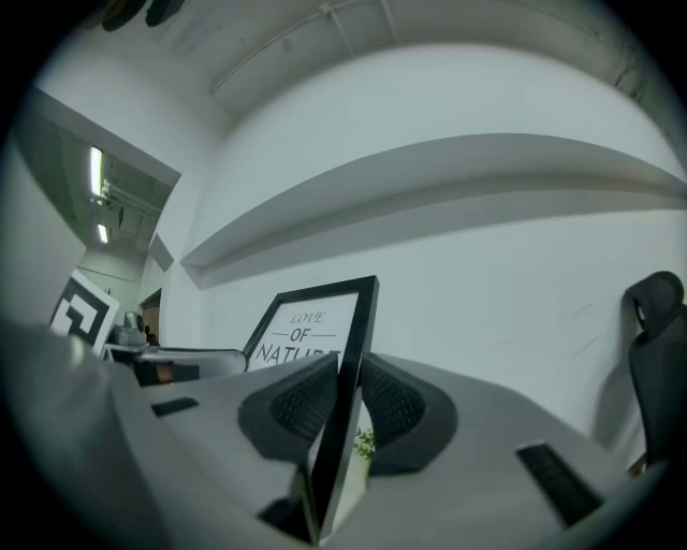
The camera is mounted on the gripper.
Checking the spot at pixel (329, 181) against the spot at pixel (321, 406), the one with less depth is the spot at pixel (321, 406).
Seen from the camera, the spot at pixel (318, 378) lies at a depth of 85 millimeters.
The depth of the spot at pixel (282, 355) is 138 millimeters.
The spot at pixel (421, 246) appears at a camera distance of 395 millimeters.
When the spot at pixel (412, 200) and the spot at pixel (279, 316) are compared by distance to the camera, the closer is the spot at pixel (279, 316).
